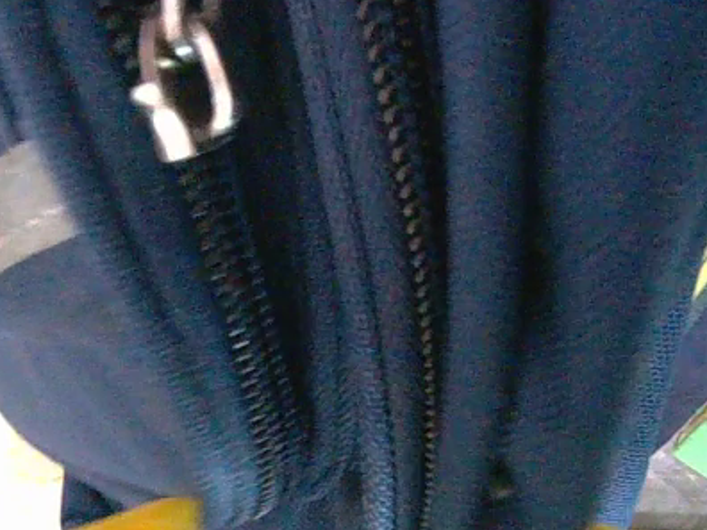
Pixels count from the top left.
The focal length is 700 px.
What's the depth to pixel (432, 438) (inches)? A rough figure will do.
It's roughly 3 in from the lens.

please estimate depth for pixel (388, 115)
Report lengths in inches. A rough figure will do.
That's 3 in.

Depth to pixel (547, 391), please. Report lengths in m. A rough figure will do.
Close to 0.07 m.

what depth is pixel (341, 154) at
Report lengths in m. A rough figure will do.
0.07 m, roughly.

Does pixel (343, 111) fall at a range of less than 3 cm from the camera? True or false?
False.

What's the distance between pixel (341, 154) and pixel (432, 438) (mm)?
Just about 35 mm.

